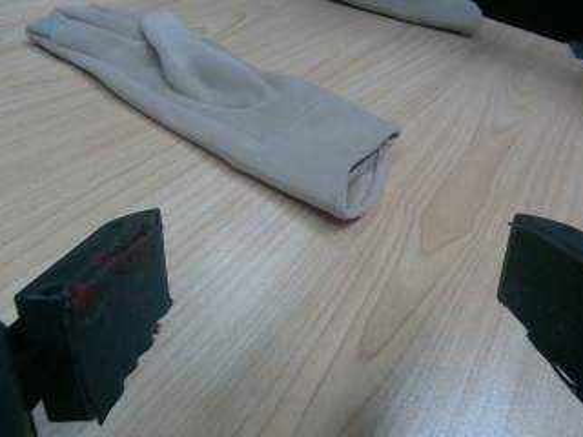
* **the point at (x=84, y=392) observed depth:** 64mm
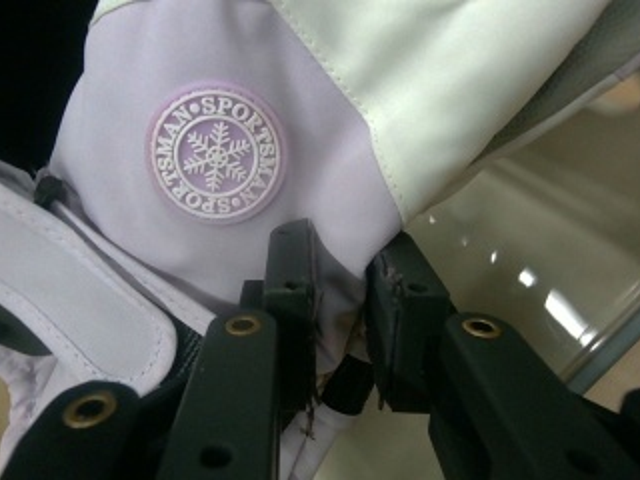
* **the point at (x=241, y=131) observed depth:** 92mm
